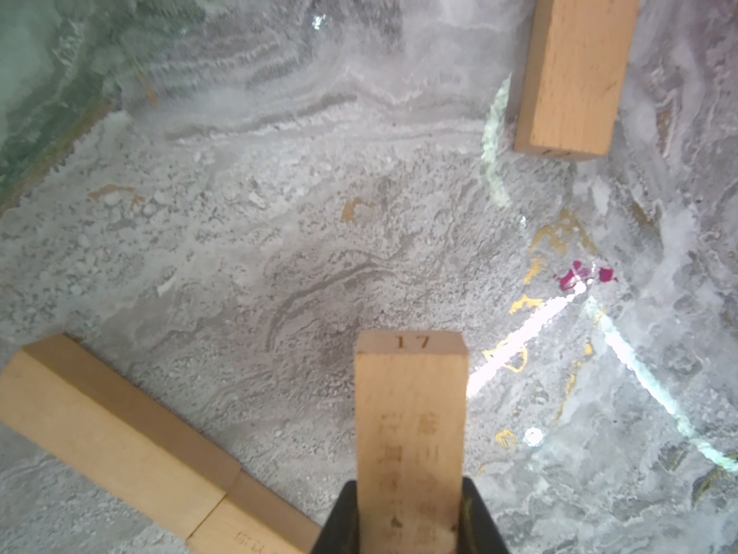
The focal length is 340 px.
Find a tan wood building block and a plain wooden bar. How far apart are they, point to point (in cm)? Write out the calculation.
Tan wood building block: at (581, 30), depth ≈ 9.3 cm
Plain wooden bar: at (255, 536), depth ≈ 12.2 cm
Difference in the image plane ≈ 17.9 cm
Depth difference = 12.2 − 9.3 = 2.9 cm
Distance = √(difference in the image plane² + depth difference²) = √(17.9² + 2.9²) = 18.1 cm
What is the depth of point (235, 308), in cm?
11.8
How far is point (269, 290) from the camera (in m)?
0.118
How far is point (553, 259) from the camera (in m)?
0.122
